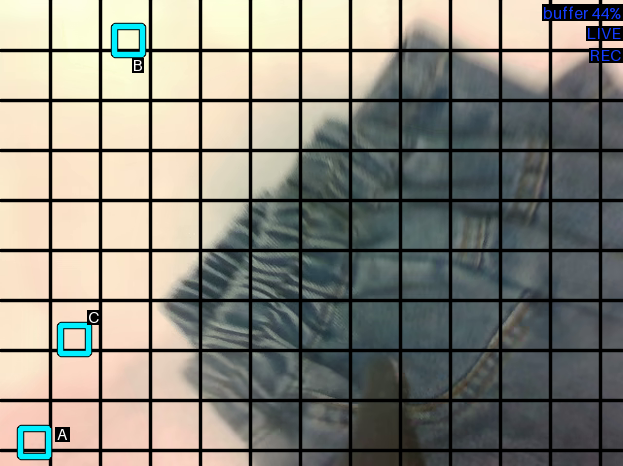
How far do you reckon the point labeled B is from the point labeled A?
22.6 centimetres

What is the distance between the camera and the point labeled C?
32.8 centimetres

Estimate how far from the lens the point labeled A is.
32.9 centimetres

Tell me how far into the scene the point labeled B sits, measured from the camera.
31.8 centimetres

